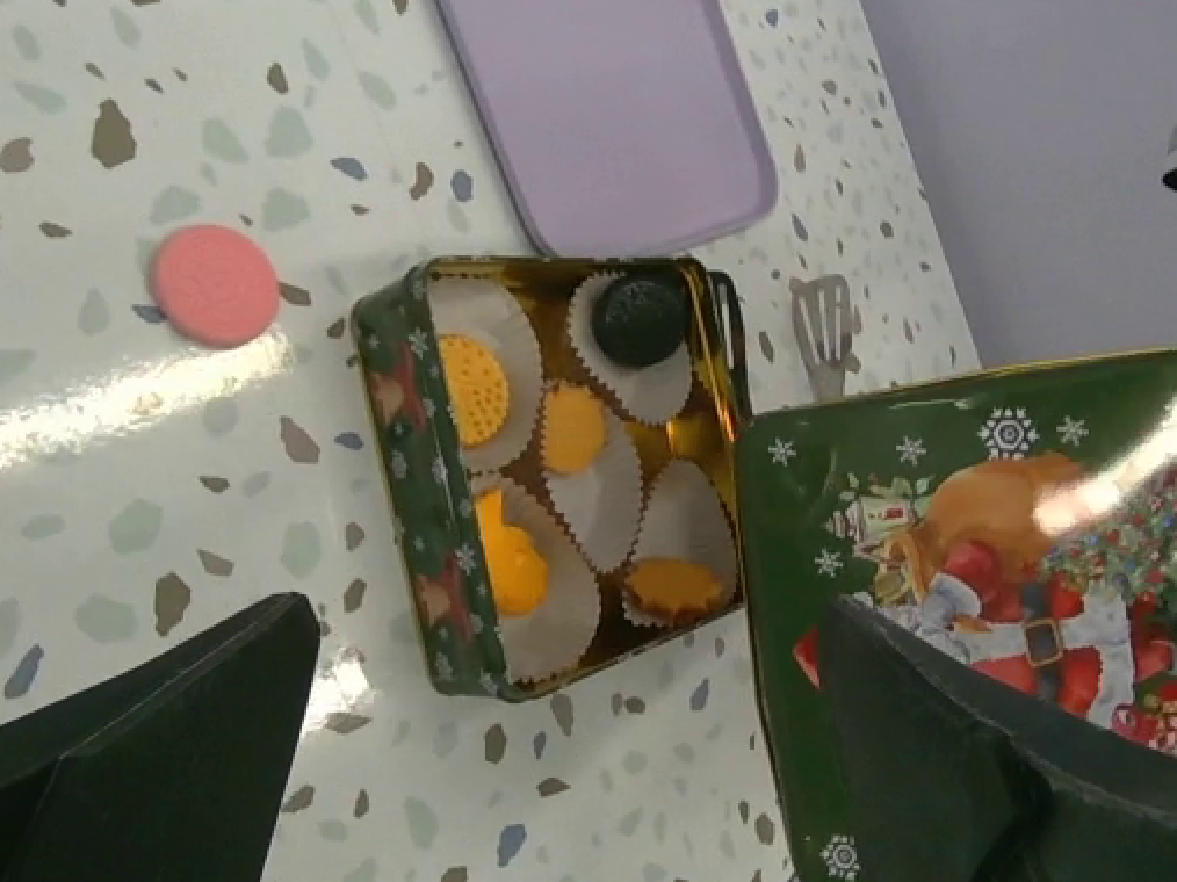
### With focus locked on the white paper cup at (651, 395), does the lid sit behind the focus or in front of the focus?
In front of the focus.

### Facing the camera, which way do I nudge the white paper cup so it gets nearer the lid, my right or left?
Left.

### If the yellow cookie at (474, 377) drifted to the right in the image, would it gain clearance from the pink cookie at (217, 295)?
Yes.

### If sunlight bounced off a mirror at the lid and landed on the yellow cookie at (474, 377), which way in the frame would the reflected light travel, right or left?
Left.

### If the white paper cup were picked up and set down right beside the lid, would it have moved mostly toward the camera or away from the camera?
Toward the camera.

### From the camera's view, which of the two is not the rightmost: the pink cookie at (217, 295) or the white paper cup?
The pink cookie.

